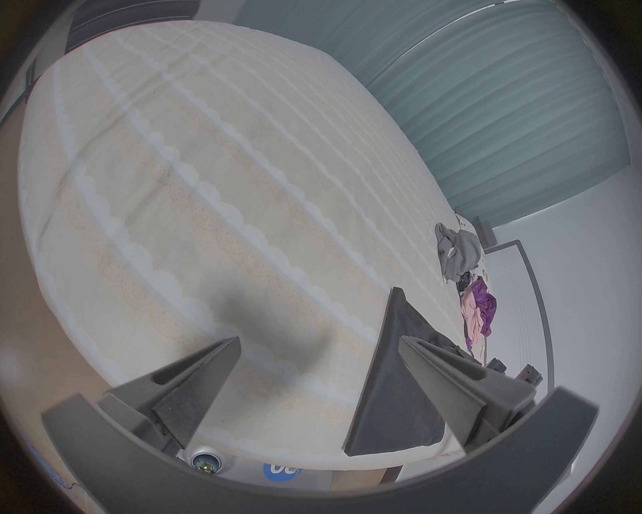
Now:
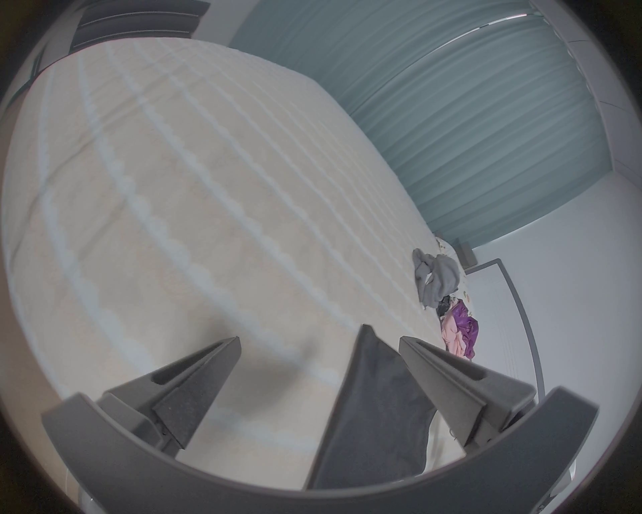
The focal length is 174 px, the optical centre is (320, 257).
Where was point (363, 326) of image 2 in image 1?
[395, 289]
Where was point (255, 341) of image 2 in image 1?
[307, 297]
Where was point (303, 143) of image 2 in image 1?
[329, 116]
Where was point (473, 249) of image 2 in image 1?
[493, 228]
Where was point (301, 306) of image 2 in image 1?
[343, 267]
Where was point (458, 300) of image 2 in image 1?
[478, 277]
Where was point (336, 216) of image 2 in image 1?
[366, 186]
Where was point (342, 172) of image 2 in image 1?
[367, 145]
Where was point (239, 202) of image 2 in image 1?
[282, 170]
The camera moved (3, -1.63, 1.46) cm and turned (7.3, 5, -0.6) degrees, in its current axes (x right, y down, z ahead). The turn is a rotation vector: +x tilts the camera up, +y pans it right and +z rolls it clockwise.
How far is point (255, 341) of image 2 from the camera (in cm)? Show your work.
Same point in image 1: (307, 297)
Lens distortion: too large to triangulate
Estimated depth ~ 13.9 cm
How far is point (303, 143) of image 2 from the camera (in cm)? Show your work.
Same point in image 1: (329, 116)
Lens distortion: too large to triangulate
Estimated depth ~ 33.3 cm
